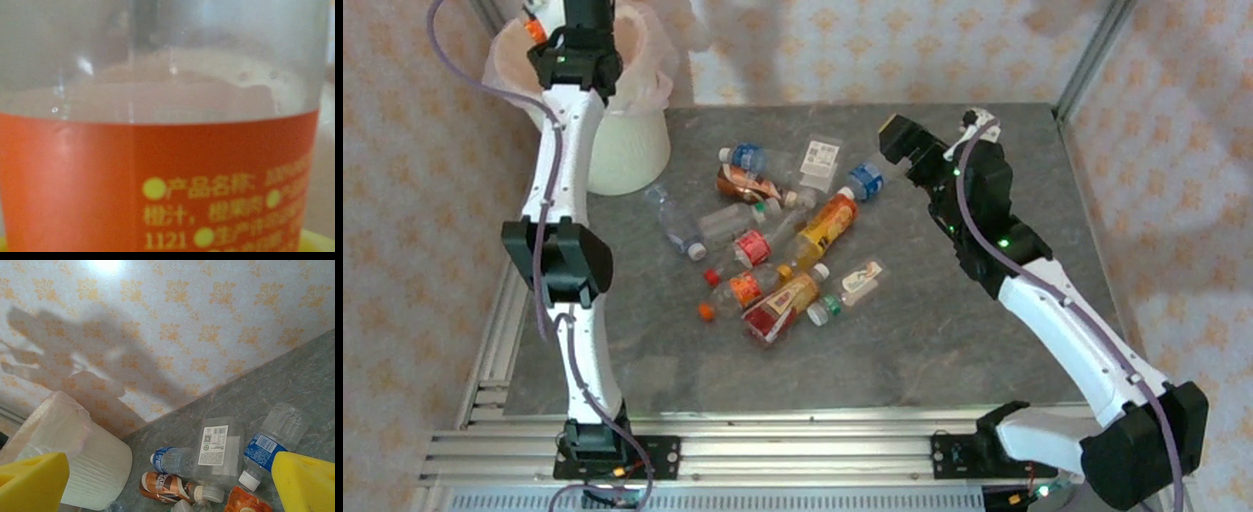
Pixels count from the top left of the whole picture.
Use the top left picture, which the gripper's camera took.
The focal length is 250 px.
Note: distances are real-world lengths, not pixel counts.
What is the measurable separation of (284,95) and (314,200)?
3.45 inches

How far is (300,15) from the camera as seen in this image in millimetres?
221

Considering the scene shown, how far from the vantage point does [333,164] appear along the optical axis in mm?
200

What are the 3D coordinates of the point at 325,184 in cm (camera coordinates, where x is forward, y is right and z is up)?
(20.6, 12.5, -4.6)

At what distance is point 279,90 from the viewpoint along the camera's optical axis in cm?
21.6

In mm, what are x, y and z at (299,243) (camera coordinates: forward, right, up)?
(67, 35, -31)

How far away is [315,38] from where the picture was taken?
0.222m

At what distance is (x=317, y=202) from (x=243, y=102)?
0.099 metres

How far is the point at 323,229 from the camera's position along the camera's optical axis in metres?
0.197

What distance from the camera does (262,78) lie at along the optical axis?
21.6 centimetres

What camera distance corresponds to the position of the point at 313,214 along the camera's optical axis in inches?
8.16

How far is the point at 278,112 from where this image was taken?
8.78 inches
